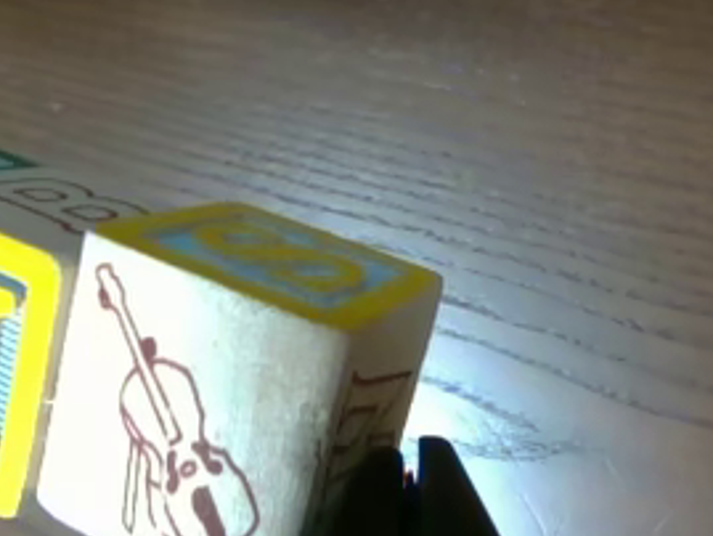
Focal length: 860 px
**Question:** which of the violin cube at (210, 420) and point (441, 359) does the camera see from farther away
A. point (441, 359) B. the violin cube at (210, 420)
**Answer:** A. point (441, 359)

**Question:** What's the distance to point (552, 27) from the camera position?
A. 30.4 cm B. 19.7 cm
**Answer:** B. 19.7 cm

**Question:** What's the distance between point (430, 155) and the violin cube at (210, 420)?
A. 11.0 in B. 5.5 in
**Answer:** B. 5.5 in

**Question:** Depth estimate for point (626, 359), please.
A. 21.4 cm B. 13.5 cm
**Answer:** A. 21.4 cm

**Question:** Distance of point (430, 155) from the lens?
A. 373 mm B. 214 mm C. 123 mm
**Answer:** B. 214 mm

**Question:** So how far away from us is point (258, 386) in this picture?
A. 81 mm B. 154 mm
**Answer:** A. 81 mm

